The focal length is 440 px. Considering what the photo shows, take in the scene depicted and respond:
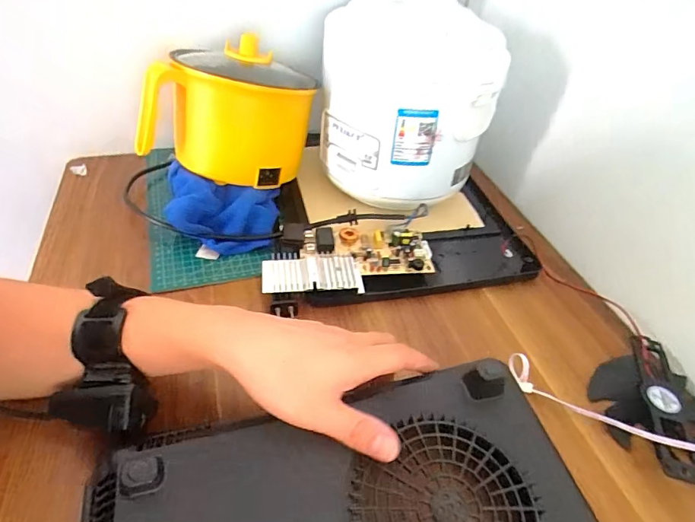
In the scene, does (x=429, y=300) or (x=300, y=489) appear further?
(x=429, y=300)

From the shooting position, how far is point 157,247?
20.20 inches

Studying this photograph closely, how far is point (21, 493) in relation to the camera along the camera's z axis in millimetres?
301

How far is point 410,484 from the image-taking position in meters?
0.283

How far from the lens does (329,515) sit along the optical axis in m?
0.267

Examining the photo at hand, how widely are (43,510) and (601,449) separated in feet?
1.379

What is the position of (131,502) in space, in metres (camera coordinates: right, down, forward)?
(-0.128, 0.143, 0.261)

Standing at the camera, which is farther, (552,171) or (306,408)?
(552,171)

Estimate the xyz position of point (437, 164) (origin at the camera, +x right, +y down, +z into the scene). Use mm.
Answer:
(105, -112, 513)

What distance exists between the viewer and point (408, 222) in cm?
50.6

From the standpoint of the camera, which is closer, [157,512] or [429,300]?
[157,512]

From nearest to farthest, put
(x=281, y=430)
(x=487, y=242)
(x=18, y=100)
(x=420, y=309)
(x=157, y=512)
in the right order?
1. (x=157, y=512)
2. (x=281, y=430)
3. (x=18, y=100)
4. (x=420, y=309)
5. (x=487, y=242)

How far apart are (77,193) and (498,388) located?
55.5cm

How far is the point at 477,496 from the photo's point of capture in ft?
0.925

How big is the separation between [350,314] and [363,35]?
414mm

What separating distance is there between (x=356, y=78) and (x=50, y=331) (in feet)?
1.992

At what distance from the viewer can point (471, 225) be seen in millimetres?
557

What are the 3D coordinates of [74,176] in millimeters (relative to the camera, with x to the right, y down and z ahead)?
(-370, -115, 600)

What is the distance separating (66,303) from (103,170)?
1.127 ft

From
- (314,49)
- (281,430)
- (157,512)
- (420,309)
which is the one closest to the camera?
(157,512)

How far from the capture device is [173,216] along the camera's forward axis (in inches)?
19.61

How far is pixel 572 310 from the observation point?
47.8 centimetres

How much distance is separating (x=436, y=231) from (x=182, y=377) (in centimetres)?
33.4
